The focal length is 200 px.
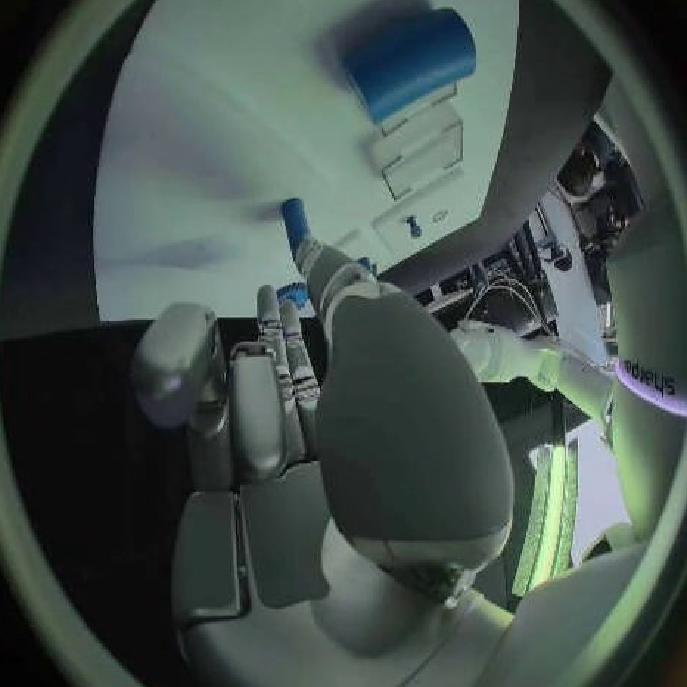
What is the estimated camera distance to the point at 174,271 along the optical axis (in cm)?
12.9

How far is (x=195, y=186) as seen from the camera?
0.08 metres

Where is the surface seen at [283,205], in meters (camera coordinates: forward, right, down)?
(0.130, -0.044, -0.082)

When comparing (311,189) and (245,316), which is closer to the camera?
(311,189)

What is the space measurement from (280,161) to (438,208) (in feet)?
0.64

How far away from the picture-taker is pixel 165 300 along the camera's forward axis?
154mm

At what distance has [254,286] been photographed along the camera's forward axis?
8.80 inches

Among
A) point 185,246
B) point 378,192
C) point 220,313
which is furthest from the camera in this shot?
point 220,313

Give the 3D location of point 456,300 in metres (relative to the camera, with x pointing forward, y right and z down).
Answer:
(1.405, 0.884, -0.271)

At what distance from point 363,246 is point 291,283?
104 mm

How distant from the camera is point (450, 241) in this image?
1.121ft

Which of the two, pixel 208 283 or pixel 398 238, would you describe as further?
pixel 398 238

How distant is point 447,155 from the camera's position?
12.0 centimetres

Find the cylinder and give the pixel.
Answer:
(410, 61)

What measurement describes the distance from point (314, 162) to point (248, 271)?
117 millimetres

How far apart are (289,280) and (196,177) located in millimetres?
172

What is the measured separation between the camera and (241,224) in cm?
12.9

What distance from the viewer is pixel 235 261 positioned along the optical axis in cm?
16.4
